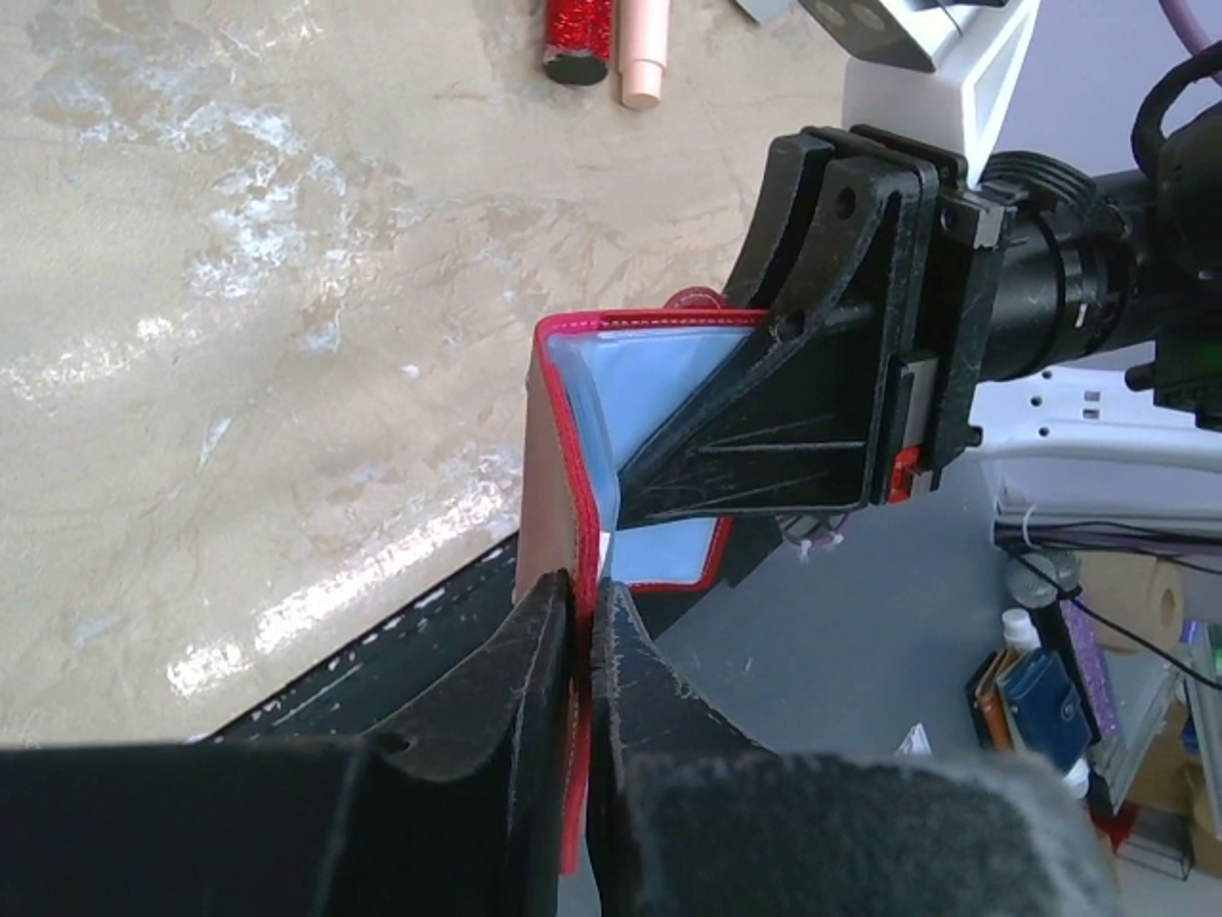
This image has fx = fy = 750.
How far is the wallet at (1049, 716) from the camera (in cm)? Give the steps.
True size ~ 11.1 cm
Edges: (1021, 659), (1073, 764)
Size in pixels = sqrt((1073 - 1021)**2 + (764 - 659)**2) = 117 px
Depth = focal length * true size / size in pixels = 750 * 11.1 / 117 = 71.2 cm
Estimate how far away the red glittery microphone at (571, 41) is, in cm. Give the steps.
True size ~ 3.8 cm
Edges: (544, 39), (609, 44)
Size in pixels = sqrt((609 - 544)**2 + (44 - 39)**2) = 65 px
Depth = focal length * true size / size in pixels = 750 * 3.8 / 65 = 43.8 cm
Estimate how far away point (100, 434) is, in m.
0.309
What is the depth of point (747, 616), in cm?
54.2
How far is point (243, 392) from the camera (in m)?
0.344
